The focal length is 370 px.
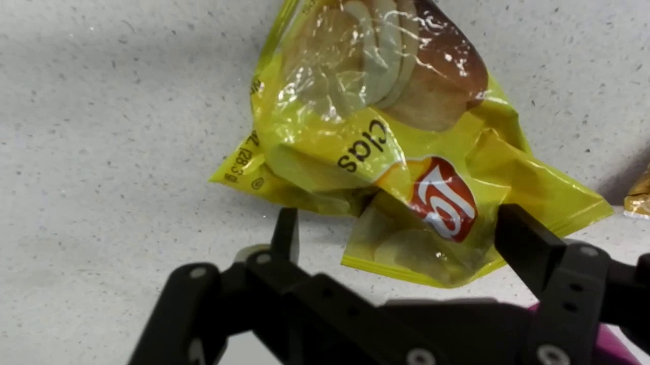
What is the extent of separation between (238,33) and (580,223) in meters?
0.167

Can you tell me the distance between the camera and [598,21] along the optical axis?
0.156 metres

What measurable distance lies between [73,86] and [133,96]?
0.090ft

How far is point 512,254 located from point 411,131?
64mm

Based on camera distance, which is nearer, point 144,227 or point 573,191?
point 573,191

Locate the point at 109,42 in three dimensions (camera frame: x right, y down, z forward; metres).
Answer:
(-0.095, -0.062, 0.163)

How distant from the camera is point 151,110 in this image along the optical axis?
0.588 ft

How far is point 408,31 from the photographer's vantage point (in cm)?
12.9

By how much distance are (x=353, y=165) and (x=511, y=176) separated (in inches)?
2.78

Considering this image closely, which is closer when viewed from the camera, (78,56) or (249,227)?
(78,56)

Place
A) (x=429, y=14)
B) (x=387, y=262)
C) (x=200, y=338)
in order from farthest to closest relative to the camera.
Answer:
(x=387, y=262)
(x=429, y=14)
(x=200, y=338)

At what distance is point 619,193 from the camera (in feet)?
0.648

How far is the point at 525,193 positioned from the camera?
6.27 inches

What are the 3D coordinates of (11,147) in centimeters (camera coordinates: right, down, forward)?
(-16.3, -1.8, 19.2)

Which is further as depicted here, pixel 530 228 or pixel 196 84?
pixel 196 84

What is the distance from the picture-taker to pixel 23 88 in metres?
0.176

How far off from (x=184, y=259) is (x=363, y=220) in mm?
116

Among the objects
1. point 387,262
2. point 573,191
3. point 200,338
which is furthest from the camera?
point 387,262

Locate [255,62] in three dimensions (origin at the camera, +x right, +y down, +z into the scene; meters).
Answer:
(-0.032, -0.053, 0.166)

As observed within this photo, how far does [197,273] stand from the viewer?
4.20 inches

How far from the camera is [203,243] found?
22.3cm

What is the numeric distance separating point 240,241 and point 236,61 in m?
0.105

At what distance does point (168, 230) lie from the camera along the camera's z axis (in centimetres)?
21.8
